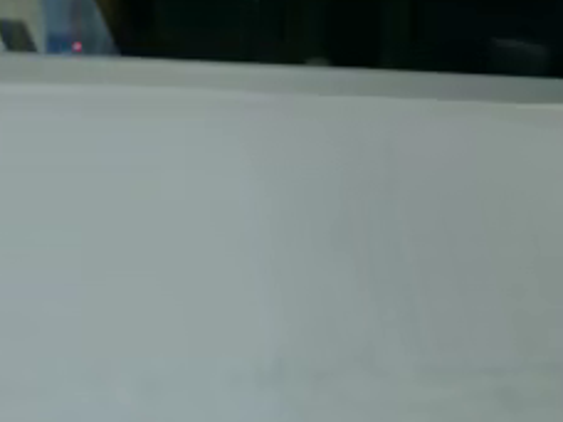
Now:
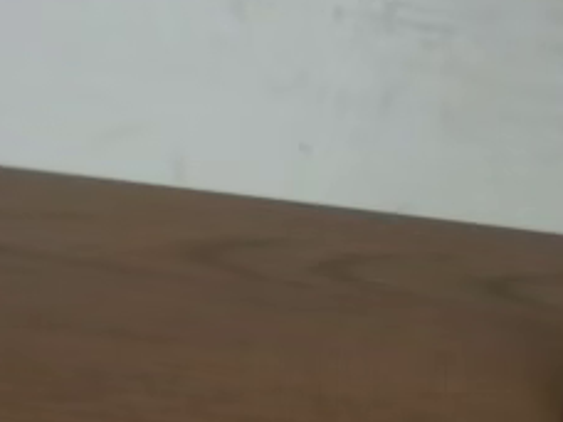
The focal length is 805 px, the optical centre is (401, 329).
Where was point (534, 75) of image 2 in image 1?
[416, 396]
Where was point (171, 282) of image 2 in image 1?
out of view
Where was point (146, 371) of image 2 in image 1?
out of view
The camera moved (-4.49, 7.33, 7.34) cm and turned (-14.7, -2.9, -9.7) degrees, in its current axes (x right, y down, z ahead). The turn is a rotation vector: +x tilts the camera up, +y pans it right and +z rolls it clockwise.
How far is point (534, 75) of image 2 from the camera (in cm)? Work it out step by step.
In image 1: (416, 396)
Lens distortion: small
Corrected for the turn = (416, 396) rotated by (14.7, 2.9, 9.7) degrees = (463, 194)
Parallax in y = 194 − 75 = 119 px
Pixels from centre = 194 − 329 = -135 px
Depth = (focal length × move down − pixels from centre × move ahead) / parallax = (805 × 7.33 − (-135) × 7.34) / 119 = (5900.65 − (-990.9)) / 119 = 6891.55 / 119 = 57.9 cm
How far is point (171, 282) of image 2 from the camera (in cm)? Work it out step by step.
In image 1: out of view, so can't triangulate
Estimated depth ≈ 48.1 cm
